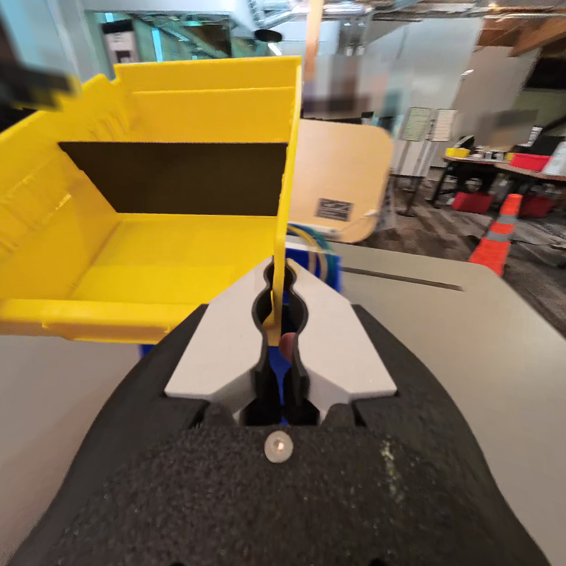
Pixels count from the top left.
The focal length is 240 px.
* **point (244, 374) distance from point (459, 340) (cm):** 49.8
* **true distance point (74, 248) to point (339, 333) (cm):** 25.0
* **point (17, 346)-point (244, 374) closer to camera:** point (244, 374)
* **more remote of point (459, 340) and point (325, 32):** point (325, 32)
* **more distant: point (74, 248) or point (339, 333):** point (74, 248)
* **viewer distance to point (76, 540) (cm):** 3.8
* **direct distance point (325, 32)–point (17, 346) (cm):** 665.5
